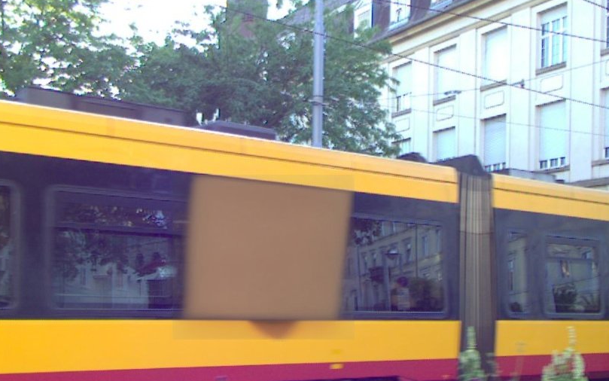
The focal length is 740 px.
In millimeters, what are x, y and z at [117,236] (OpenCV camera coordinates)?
(-2570, 589, 10003)

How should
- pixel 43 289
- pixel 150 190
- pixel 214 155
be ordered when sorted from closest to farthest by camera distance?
pixel 43 289
pixel 150 190
pixel 214 155

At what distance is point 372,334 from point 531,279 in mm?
3476

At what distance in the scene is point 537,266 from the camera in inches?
468

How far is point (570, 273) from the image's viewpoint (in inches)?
573

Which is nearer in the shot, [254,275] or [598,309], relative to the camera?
[254,275]

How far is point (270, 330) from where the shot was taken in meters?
8.72

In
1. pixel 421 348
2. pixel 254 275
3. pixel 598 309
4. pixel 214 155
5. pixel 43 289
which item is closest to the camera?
pixel 43 289

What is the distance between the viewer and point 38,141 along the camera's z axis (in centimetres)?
734

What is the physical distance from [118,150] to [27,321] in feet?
6.49

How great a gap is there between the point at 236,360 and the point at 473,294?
4.15 meters

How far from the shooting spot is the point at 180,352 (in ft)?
26.1

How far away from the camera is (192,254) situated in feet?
27.1

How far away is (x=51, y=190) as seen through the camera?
7.26 meters

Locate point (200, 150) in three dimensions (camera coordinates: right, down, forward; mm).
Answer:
(-1189, -439, 8464)

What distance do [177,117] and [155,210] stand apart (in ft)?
3.71

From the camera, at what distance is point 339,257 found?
31.3 ft

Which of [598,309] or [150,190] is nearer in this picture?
[150,190]

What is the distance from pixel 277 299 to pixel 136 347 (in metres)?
1.88

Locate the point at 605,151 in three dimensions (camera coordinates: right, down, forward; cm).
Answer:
(1333, -154, 3537)

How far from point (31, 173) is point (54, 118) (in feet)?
2.00

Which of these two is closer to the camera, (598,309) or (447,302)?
(447,302)

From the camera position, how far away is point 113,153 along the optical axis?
7779 millimetres
